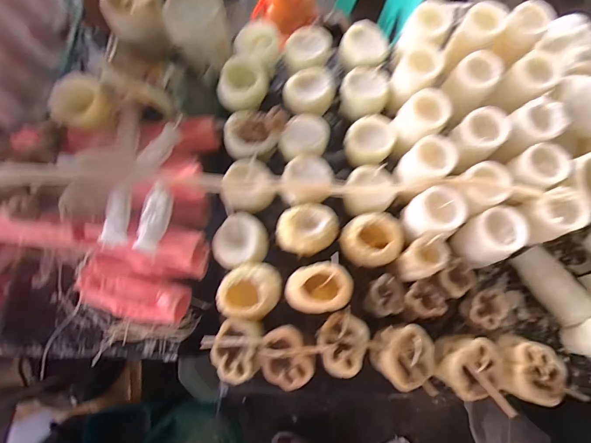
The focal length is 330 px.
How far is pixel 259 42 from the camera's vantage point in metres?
0.55

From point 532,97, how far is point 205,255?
0.52 m

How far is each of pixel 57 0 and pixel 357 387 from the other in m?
1.26

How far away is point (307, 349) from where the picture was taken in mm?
408

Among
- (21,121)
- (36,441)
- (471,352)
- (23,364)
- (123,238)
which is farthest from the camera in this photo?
(36,441)

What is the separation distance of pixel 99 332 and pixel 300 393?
75.9 cm

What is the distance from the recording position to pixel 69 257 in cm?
52.3

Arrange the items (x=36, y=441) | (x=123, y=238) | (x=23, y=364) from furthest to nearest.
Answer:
(x=36, y=441)
(x=23, y=364)
(x=123, y=238)

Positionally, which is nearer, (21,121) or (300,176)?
(300,176)

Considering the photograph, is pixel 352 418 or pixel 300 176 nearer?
pixel 300 176

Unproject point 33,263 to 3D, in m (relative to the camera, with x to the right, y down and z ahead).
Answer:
(-0.404, 0.065, 0.512)

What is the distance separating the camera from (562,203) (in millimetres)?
415

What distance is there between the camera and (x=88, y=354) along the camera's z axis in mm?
484

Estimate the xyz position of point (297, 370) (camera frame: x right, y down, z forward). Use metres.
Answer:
(0.002, 0.180, 0.400)

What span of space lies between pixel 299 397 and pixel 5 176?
0.96 meters

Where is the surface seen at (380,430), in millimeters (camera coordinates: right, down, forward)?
(262, 647, 1028)

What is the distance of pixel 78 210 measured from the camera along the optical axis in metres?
0.47

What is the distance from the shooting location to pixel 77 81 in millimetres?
499

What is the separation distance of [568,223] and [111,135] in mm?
652

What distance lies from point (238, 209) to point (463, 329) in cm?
36.0

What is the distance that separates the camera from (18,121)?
1.875 ft

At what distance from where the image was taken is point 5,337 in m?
0.48

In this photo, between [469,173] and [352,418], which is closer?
[469,173]
